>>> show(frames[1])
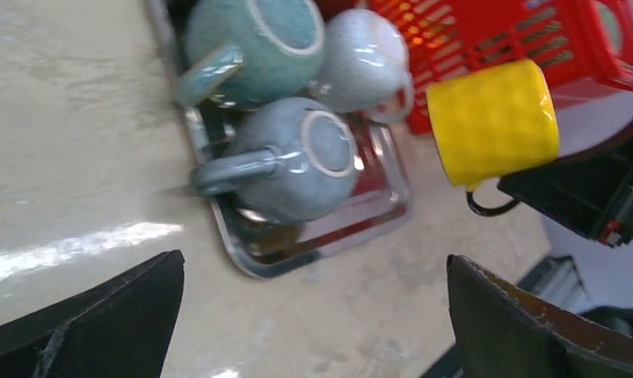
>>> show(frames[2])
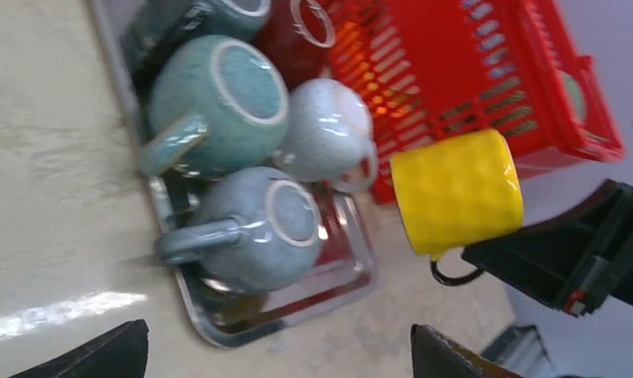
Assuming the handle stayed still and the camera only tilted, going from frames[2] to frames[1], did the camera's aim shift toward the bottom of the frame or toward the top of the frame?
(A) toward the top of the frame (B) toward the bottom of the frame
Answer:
B
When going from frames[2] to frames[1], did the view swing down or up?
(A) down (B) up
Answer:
A
